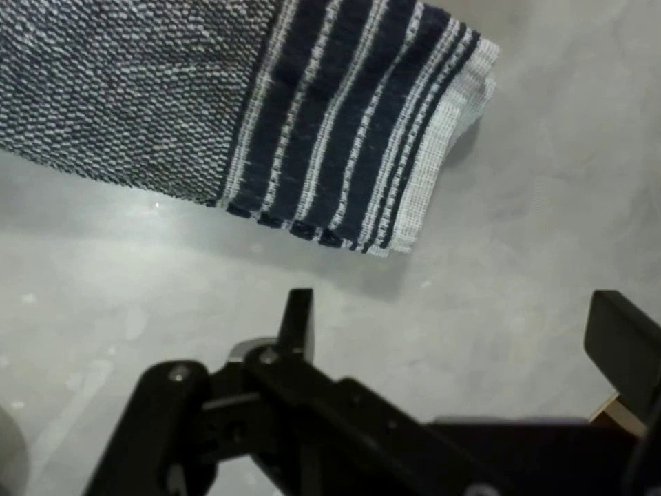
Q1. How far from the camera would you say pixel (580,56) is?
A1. 32.5 cm

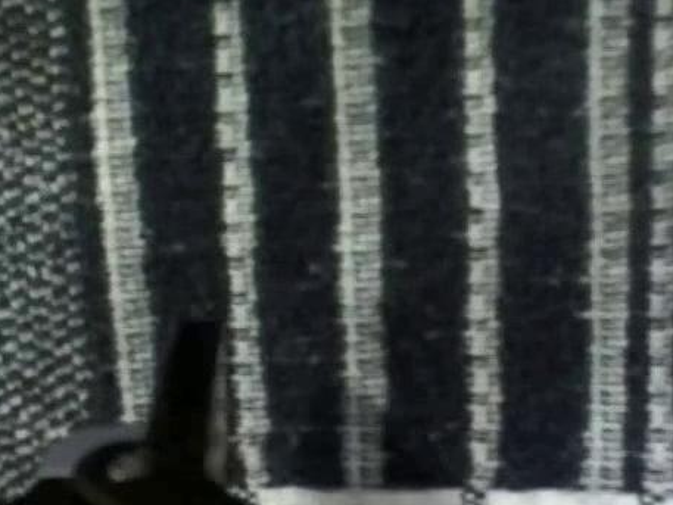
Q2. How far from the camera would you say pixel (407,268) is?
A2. 17.1 cm

